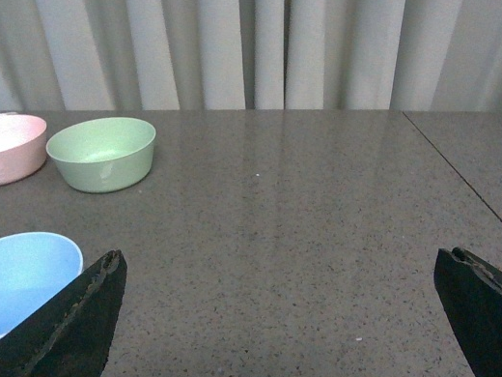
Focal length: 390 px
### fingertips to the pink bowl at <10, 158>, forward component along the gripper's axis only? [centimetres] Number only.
29.1

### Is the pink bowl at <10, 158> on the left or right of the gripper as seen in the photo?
left

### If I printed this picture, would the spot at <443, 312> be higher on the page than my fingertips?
no

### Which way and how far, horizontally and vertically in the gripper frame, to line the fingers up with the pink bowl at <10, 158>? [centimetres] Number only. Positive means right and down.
(-25.8, 12.6)

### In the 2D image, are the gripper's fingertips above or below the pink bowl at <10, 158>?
below

